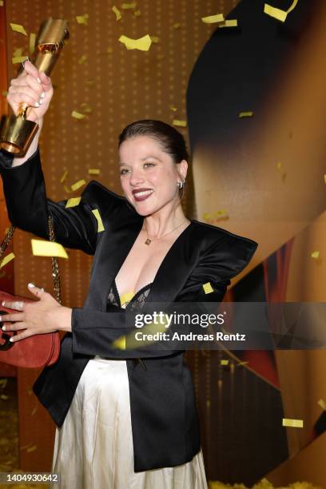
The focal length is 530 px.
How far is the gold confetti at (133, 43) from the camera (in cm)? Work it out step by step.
Endpoints: (118, 41), (152, 40)
Real size ≈ 17.7 cm
Size in pixels = √((152 - 118)² + (41 - 40)²) = 34 px
Distance = focal length × real size / size in pixels = 530 × 17.7 / 34 = 275.9 cm
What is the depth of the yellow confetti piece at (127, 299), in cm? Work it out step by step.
Endpoints: (132, 292), (121, 306)
Real size ≈ 6.5 cm
Size in pixels = √((132 - 121)² + (306 - 292)²) = 18 px
Distance = focal length × real size / size in pixels = 530 × 6.5 / 18 = 191.4 cm
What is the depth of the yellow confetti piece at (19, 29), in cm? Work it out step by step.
Endpoints: (9, 25), (26, 32)
Real size ≈ 9.5 cm
Size in pixels = √((26 - 9)² + (32 - 25)²) = 18 px
Distance = focal length × real size / size in pixels = 530 × 9.5 / 18 = 279.7 cm
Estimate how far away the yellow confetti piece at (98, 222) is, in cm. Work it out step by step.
Endpoints: (95, 208), (101, 232)
Real size ≈ 9.4 cm
Size in pixels = √((101 - 95)² + (232 - 208)²) = 25 px
Distance = focal length × real size / size in pixels = 530 × 9.4 / 25 = 199.3 cm
